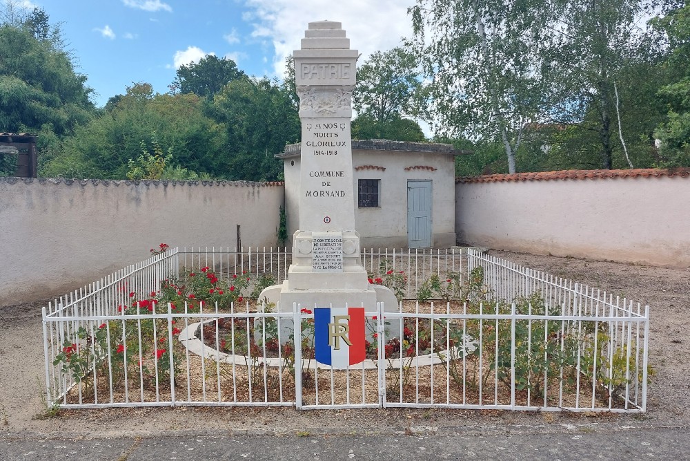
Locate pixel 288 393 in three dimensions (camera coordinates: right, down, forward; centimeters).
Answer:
(-49, 142, 441)

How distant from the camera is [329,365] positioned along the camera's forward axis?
462 cm

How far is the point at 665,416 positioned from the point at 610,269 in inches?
300

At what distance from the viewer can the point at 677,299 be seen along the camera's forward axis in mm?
8086

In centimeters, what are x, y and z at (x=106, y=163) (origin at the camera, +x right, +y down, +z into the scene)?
(-747, -210, 1584)

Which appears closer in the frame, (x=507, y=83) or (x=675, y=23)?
(x=675, y=23)

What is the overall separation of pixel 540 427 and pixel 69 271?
25.9ft

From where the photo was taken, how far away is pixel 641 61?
15859 millimetres

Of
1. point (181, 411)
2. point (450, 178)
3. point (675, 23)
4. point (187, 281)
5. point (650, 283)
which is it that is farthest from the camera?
point (450, 178)

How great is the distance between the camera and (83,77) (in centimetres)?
2372

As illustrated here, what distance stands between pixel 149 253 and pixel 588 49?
14.2m

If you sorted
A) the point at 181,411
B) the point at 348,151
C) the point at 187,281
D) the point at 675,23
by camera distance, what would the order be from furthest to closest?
1. the point at 675,23
2. the point at 187,281
3. the point at 348,151
4. the point at 181,411

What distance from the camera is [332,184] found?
596cm

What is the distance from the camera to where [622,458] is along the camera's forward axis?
11.0ft

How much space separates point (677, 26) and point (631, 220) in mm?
4445

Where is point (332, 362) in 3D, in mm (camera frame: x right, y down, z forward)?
(-109, 1124, 4309)

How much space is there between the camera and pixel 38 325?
676 centimetres

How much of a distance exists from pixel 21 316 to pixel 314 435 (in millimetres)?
5724

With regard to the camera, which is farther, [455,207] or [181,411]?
[455,207]

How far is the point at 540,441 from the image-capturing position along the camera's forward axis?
3.58m

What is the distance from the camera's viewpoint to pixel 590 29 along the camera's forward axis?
15.6m

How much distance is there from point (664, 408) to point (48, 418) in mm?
4899

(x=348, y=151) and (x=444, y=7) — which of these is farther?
(x=444, y=7)
